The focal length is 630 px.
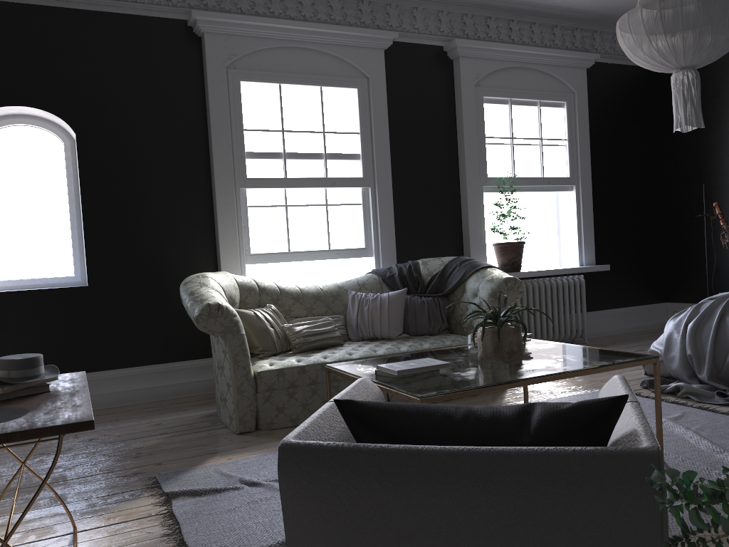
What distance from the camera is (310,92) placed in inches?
246

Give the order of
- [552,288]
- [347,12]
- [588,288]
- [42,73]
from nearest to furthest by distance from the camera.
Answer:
[42,73] → [347,12] → [552,288] → [588,288]

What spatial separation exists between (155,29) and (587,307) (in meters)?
5.80

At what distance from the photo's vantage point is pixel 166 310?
5769 millimetres

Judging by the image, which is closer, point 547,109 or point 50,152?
point 50,152

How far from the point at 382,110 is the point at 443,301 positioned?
7.16 feet

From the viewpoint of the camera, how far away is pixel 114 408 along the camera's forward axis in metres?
5.51

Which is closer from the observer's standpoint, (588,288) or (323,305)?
(323,305)

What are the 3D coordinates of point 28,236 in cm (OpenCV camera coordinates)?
(-297, -44, 559)

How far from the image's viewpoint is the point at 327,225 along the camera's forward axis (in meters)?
6.39

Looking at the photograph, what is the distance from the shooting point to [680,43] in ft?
12.4

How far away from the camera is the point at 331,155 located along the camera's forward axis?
250 inches

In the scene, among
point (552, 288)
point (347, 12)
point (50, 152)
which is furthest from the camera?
point (552, 288)

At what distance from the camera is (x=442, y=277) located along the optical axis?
5.86 meters

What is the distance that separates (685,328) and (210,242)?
418cm

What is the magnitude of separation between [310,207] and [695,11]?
371 cm

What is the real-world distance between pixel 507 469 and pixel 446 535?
169 millimetres

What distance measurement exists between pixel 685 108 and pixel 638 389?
2201mm

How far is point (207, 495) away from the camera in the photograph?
3228 mm

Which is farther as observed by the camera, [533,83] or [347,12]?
[533,83]

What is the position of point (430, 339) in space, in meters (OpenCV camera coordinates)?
(0.56, 0.45, 5.34)

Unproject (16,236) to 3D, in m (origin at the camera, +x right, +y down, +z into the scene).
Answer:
(-3.06, -0.44, 5.55)

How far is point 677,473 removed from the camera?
864 millimetres
